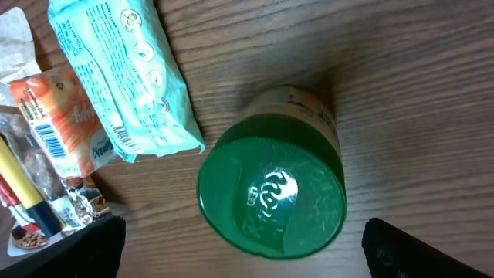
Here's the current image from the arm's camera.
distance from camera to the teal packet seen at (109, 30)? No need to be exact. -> 0.16 m
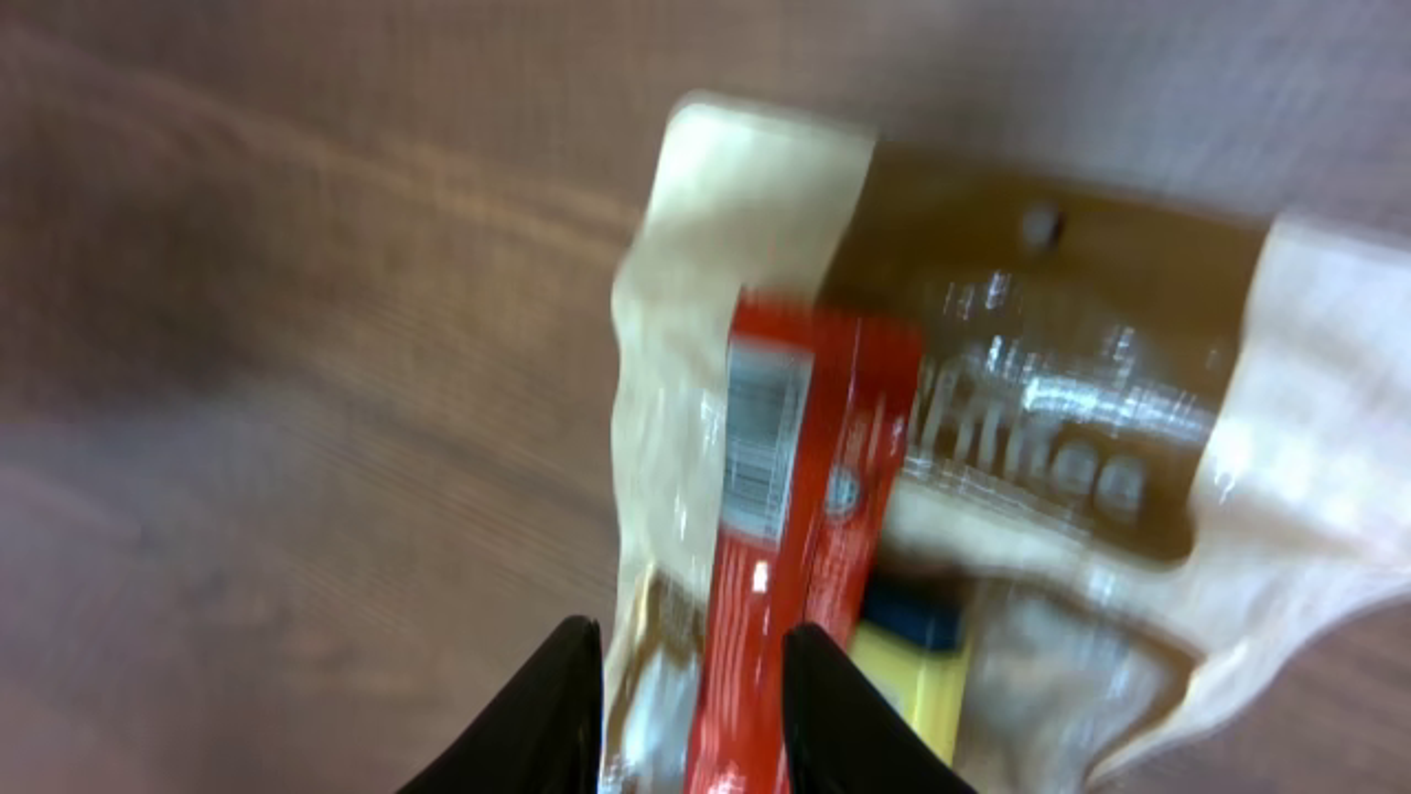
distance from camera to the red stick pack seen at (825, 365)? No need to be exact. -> 0.12 m
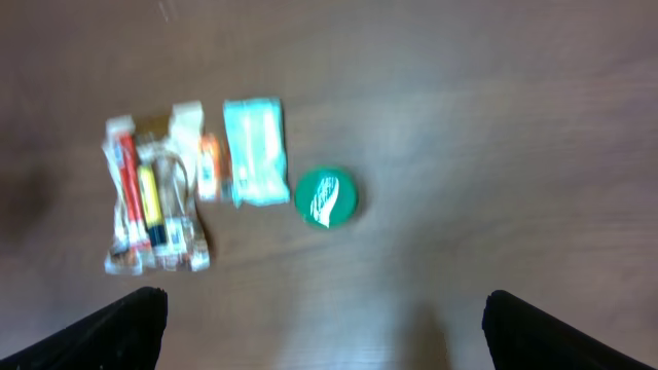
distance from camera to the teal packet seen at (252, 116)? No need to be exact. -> 0.42 m
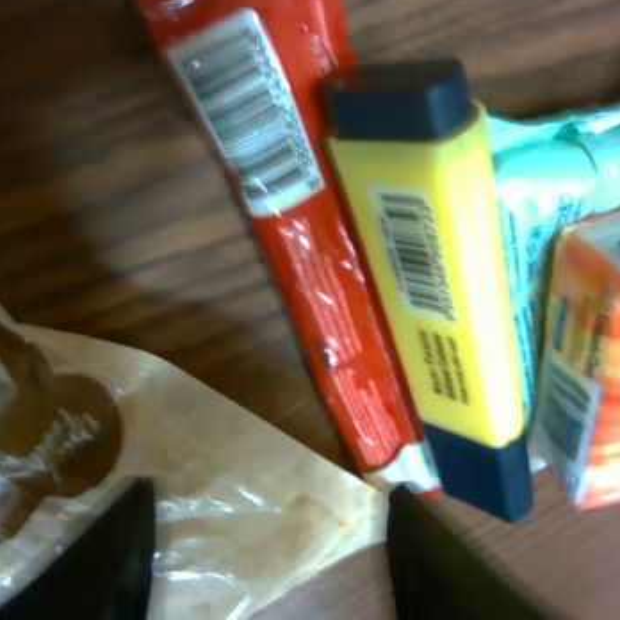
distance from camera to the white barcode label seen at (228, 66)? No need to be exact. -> 0.09 m
